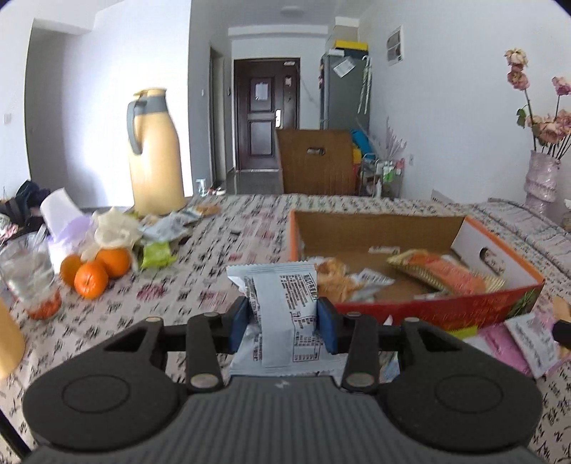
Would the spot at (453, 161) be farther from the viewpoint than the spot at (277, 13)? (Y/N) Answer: N.
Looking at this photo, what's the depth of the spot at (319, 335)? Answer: Approx. 0.4 ft.
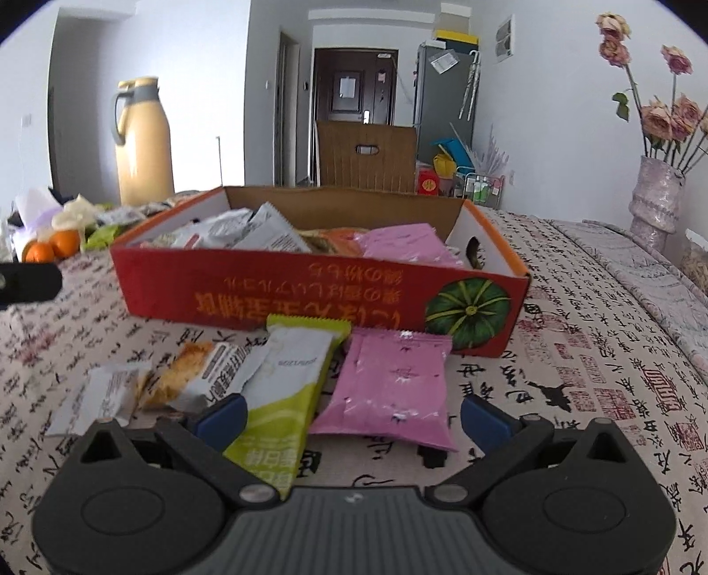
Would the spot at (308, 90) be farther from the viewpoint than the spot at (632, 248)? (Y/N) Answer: Y.
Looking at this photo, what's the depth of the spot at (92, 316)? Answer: Approx. 0.8 ft.
